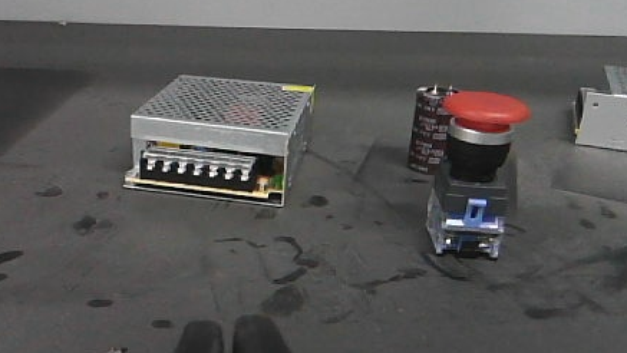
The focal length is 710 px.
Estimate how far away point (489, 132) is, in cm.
33.2
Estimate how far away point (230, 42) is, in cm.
82.7
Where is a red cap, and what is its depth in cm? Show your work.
Location: (485, 112)
Edge pixels: (449, 111), (530, 111)
Size in the image = 530 - 449 = 81 px
Real size: about 3.7 cm
Distance = focal length * real size / size in the image = 710 * 3.7 / 81 = 32.4 cm
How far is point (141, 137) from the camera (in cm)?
42.5
